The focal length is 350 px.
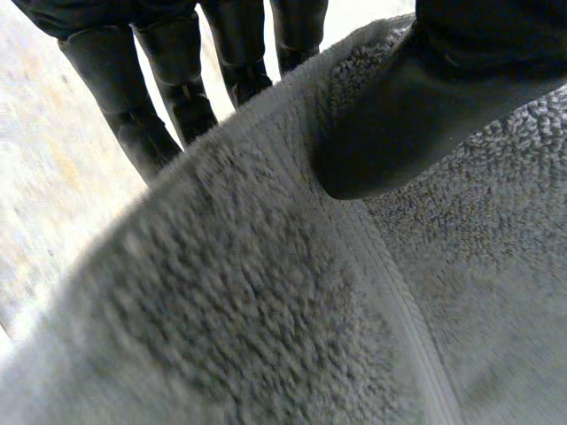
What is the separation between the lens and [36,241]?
628 millimetres

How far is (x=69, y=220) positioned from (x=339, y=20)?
69.7 cm

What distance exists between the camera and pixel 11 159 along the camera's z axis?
2.056 feet

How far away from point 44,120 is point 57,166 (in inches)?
3.60

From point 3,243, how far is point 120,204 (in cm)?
20.7

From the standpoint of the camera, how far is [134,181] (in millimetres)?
677

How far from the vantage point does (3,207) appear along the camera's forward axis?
62.1cm

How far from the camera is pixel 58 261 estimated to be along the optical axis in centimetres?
64.3

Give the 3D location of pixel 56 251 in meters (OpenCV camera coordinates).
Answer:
(-0.419, 0.067, 0.633)

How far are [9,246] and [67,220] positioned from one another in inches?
4.18

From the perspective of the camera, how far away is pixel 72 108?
0.66 metres

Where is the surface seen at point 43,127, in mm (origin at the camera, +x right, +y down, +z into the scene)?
(-450, -164, 645)

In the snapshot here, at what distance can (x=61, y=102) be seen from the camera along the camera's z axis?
2.142 ft

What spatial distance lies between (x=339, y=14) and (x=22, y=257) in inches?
31.78

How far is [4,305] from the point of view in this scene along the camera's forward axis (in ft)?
2.03

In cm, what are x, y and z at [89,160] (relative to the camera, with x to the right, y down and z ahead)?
(-37.4, -10.5, 66.1)

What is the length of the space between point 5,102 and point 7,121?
37mm

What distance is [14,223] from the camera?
623 mm
